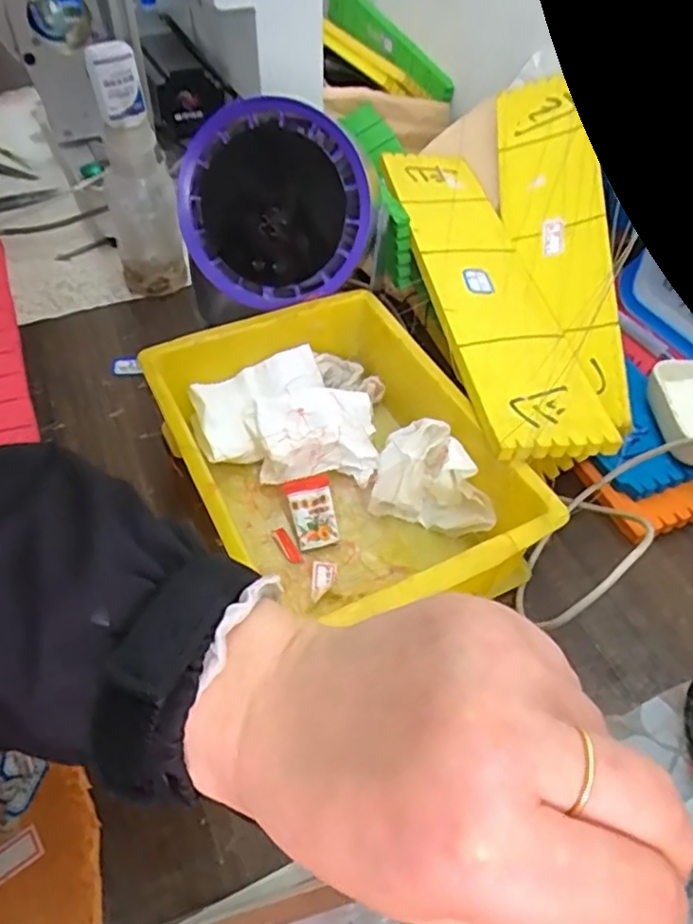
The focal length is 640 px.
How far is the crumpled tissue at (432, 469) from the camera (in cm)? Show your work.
Endpoints: (368, 504), (492, 504)
Real size ~ 8.2 cm
Size in pixels = 492 - 368 = 124 px
Distance = focal length * real size / size in pixels = 640 * 8.2 / 124 = 42.3 cm
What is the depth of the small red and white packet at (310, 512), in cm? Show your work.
Endpoints: (303, 477), (320, 548)
Real size ~ 4.8 cm
Size in pixels = sqrt((320 - 303)**2 + (548 - 477)**2) = 73 px
Distance = focal length * real size / size in pixels = 640 * 4.8 / 73 = 42.1 cm
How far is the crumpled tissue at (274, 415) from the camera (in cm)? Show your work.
Endpoints: (189, 395), (382, 395)
Real size ~ 14.1 cm
Size in pixels = 382 - 189 = 193 px
Distance = focal length * real size / size in pixels = 640 * 14.1 / 193 = 46.8 cm
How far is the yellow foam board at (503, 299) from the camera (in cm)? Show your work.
Endpoints: (406, 155), (569, 460)
Real size ~ 26.1 cm
Size in pixels = sqrt((569 - 406)**2 + (460 - 155)**2) = 346 px
Distance = focal length * real size / size in pixels = 640 * 26.1 / 346 = 48.3 cm
